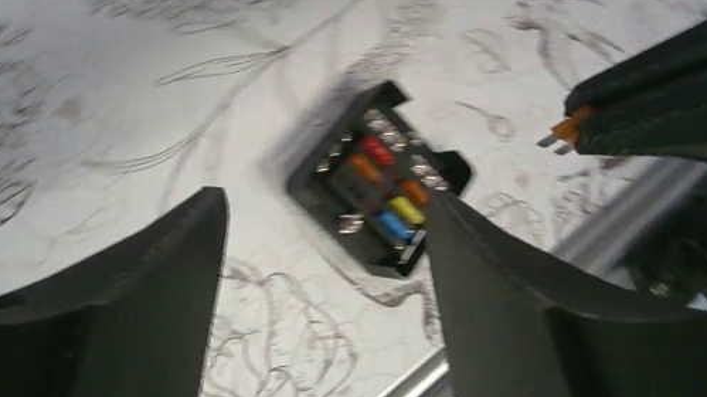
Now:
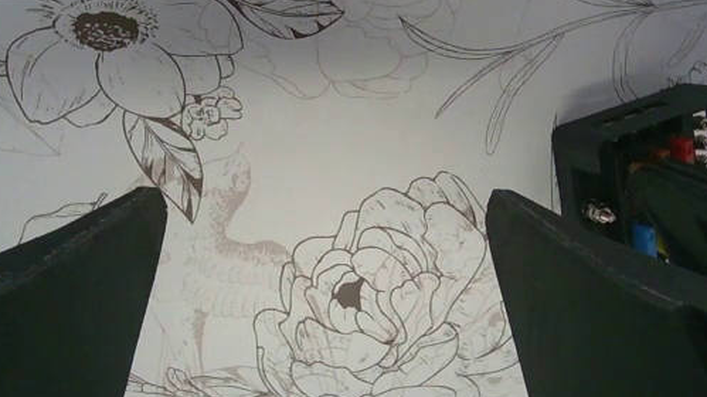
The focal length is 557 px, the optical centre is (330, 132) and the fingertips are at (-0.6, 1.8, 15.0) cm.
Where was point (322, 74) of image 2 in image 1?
[41, 239]
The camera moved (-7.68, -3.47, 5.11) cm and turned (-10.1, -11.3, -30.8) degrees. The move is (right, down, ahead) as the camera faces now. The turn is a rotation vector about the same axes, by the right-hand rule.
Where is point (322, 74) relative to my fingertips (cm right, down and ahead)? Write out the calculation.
In image 1: (41, 239)
Lens distortion: small
With the camera's turn undone = (41, 239) rotated by (10.1, 11.3, 30.8) degrees = (176, 17)
Disparity in x = 176 - 322 = -146 px
Pixels from centre = 176 - 330 = -154 px
Depth = (focal length * move right - pixels from centre * move ahead) / disparity = (557 * (-7.68) - (-154) * 5.11) / (-146) = (-4277.76 - (-786.94)) / (-146) = -3490.82 / (-146) = 23.9 cm
Right of the camera = (x - centre x) * depth / focal length = (322 - 330) * 23.9 / 557 = -0.3 cm
Down from the camera = (y - centre y) * depth / focal length = (74 - 132) * 23.9 / 557 = -2.5 cm
From the fingertips = (right, down, depth) - fingertips = (-0.3, -2.5, 23.9) - (-0.6, 1.8, 15.0) = (0.3, -4.3, 8.9) cm
Would the fingertips close on that exact spot? no
